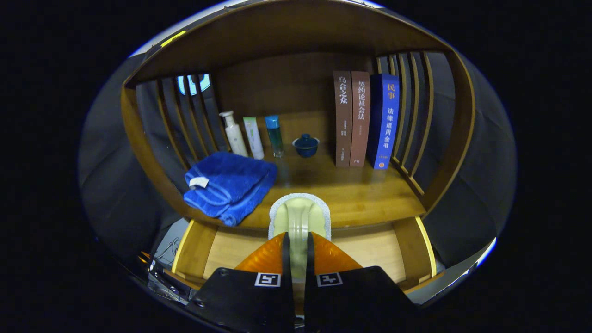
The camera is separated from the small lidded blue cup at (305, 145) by 39.8cm.
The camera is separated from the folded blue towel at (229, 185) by 26.3cm.
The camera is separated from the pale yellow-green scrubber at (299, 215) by 14.7cm.
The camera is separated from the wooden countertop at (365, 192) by 29.5cm.
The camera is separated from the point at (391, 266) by 23.5cm.
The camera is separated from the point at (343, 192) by 30.4cm.
